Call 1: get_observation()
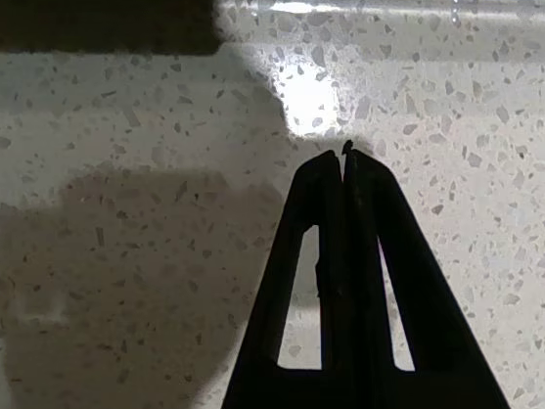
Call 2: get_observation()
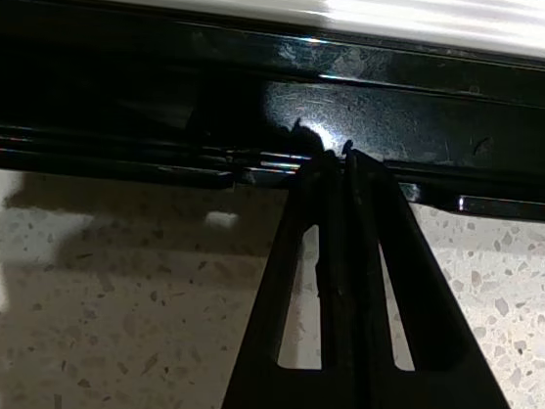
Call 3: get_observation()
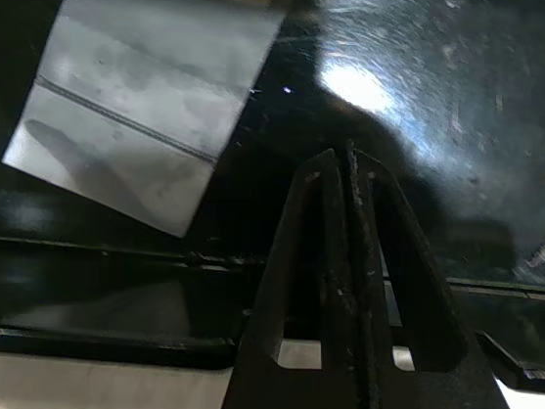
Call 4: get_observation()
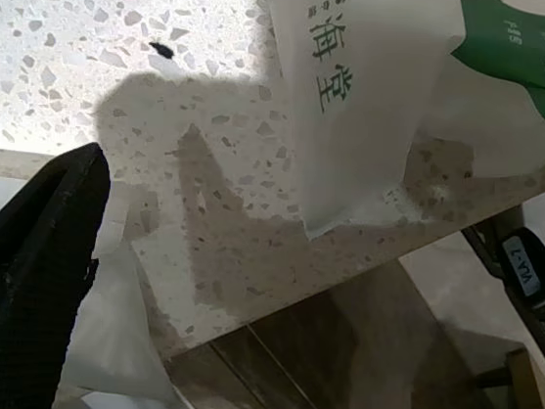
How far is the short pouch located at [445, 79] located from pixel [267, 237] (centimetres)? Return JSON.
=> {"answer_cm": 9}
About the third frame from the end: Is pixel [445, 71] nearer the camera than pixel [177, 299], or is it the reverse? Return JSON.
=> {"answer": "pixel [445, 71]"}
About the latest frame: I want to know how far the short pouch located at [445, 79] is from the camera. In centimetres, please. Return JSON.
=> {"answer_cm": 12}
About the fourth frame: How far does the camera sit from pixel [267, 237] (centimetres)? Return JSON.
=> {"answer_cm": 19}
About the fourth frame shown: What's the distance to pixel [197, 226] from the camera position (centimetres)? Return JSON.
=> {"answer_cm": 19}
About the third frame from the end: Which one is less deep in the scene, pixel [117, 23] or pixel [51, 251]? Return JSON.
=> {"answer": "pixel [117, 23]"}
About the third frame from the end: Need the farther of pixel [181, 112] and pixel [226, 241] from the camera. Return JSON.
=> {"answer": "pixel [226, 241]"}
